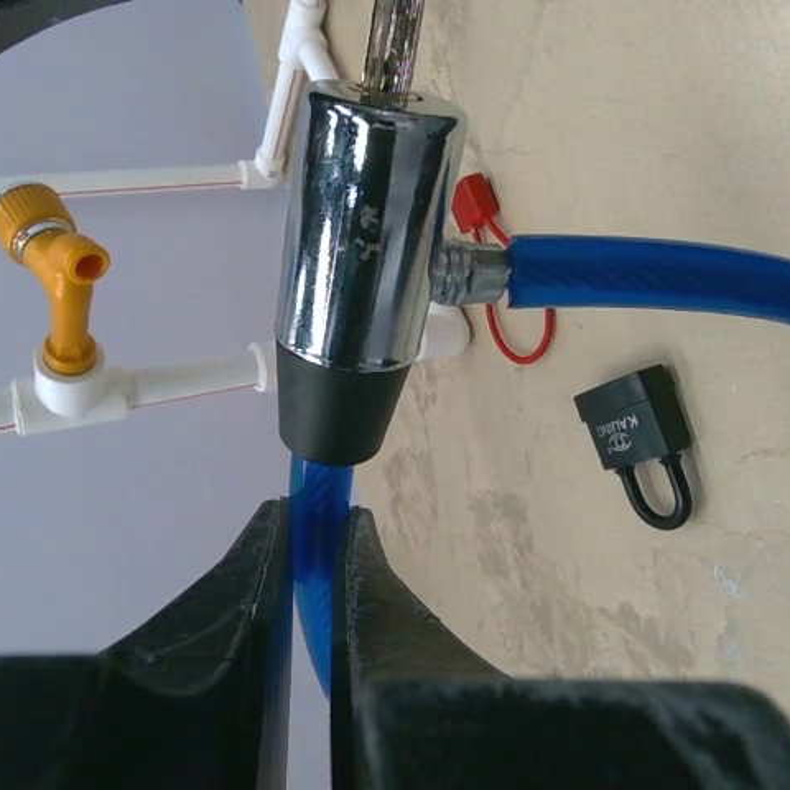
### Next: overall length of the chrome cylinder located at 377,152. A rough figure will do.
about 4 cm

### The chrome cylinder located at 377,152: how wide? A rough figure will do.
about 2 cm

